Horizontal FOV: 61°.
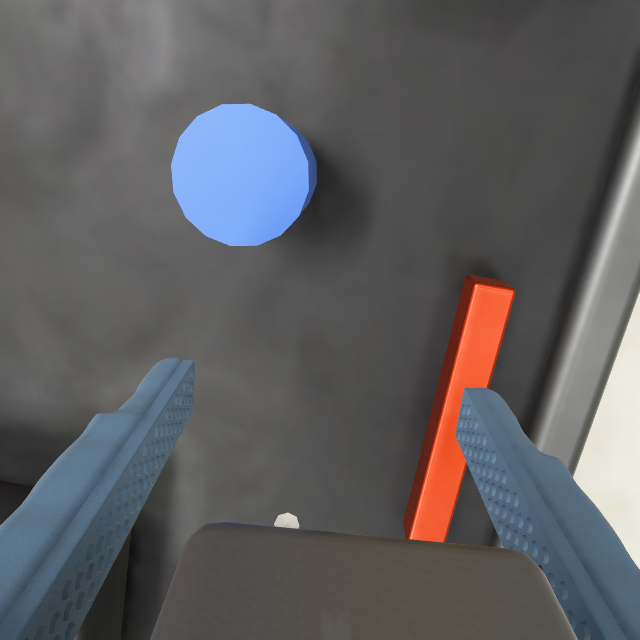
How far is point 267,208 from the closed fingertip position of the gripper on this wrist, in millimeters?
63

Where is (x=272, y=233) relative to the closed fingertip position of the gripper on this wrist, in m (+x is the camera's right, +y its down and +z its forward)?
(-0.018, -0.052, 0.010)

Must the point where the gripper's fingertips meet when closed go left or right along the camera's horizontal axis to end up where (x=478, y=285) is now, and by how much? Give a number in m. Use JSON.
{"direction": "right", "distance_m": 0.062}

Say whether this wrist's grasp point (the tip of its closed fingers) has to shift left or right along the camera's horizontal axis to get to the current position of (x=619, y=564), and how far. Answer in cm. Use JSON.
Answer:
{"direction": "right", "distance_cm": 5.0}

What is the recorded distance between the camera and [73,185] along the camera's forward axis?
23.4 centimetres

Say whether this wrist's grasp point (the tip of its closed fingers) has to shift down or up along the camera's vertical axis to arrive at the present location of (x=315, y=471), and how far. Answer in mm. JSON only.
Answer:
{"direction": "down", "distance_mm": 51}

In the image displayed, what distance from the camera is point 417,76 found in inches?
8.56

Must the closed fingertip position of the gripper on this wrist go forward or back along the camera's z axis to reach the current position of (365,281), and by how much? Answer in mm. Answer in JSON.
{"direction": "forward", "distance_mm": 74}

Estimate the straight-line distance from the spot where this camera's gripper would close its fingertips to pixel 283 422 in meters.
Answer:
0.100

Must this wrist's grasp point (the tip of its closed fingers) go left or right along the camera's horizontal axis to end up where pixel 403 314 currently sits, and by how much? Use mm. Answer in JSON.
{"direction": "right", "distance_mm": 35}

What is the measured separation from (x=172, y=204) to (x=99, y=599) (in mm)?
178

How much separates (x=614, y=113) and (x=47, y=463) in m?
0.302

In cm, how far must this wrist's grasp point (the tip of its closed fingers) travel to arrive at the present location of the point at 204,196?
7.5

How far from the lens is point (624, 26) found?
0.688 feet

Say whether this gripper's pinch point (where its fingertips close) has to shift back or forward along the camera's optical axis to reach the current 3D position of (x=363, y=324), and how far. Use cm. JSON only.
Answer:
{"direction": "forward", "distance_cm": 8.0}

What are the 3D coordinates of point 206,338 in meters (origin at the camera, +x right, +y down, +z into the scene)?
(-0.052, 0.009, 0.251)

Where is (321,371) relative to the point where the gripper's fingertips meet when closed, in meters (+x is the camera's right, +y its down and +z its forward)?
(-0.001, 0.000, 0.087)

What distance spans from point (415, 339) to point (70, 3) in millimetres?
197

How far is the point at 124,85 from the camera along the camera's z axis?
0.222 meters

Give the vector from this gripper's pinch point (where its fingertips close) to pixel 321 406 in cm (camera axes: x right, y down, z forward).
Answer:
(-0.1, 1.7, 9.2)
